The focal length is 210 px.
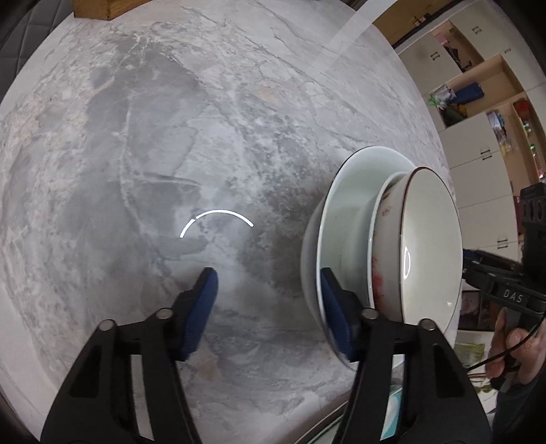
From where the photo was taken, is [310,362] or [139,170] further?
[310,362]

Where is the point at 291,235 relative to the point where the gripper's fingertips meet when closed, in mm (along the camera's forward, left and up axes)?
(23, -18, 22)

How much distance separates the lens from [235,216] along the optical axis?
0.459ft

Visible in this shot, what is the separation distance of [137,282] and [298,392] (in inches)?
6.08

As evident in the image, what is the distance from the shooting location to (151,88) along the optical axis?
0.128 m

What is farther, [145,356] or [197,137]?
[197,137]

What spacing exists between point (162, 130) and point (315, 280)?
0.139 m

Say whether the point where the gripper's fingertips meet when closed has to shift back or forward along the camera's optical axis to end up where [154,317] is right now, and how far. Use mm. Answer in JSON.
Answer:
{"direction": "back", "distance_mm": 61}

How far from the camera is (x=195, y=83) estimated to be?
0.470 ft

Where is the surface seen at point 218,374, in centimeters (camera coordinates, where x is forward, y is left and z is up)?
(11.5, 3.4, -10.9)

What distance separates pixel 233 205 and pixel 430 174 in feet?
0.445

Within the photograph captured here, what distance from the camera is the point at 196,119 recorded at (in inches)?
5.49

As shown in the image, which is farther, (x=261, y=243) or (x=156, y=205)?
(x=261, y=243)

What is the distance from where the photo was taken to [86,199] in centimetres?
10.2

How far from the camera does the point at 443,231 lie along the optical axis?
127mm

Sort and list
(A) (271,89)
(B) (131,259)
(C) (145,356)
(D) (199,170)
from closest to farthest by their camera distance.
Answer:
(C) (145,356), (B) (131,259), (D) (199,170), (A) (271,89)

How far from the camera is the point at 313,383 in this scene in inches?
5.50

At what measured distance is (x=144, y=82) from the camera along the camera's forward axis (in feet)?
0.414

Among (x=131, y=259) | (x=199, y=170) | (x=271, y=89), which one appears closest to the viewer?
(x=131, y=259)

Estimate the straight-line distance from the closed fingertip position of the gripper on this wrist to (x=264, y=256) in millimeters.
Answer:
15

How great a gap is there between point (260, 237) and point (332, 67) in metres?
0.247

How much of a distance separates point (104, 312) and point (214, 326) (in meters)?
0.076

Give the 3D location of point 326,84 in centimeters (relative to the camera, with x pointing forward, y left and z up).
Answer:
(20.4, -6.9, 15.6)

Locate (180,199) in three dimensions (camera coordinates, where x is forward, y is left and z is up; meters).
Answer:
(0.128, 0.056, 0.013)

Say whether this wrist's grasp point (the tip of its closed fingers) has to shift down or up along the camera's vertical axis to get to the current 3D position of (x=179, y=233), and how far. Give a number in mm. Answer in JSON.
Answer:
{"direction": "up", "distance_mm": 26}

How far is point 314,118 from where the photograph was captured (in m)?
0.184

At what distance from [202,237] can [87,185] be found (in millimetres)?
91
